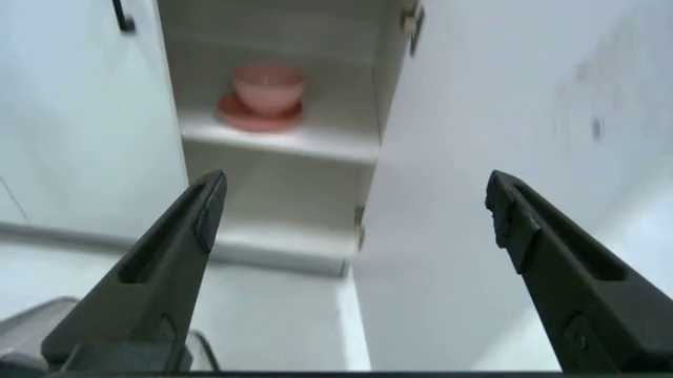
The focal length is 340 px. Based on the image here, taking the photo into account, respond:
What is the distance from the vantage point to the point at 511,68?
278mm

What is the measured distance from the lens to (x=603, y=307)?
6.9 cm

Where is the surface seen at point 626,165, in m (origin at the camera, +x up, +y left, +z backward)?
(0.014, -0.161, -0.187)

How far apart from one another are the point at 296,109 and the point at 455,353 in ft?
1.618

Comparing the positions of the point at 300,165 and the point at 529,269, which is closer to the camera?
the point at 529,269

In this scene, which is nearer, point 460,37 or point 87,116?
point 460,37

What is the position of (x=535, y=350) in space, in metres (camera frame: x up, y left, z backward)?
(-0.118, -0.149, -0.252)

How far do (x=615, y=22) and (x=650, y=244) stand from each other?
12.5 cm

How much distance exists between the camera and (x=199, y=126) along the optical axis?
63.0cm

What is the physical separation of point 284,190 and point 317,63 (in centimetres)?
33.8

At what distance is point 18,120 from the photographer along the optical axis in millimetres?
597

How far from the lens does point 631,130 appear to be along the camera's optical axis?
0.185 meters

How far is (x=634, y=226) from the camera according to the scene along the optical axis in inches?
7.21

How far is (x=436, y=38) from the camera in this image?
16.09 inches

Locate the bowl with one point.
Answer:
[269, 87]

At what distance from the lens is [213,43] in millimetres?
898

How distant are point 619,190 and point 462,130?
0.174 metres

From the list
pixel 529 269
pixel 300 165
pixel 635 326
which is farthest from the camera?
pixel 300 165
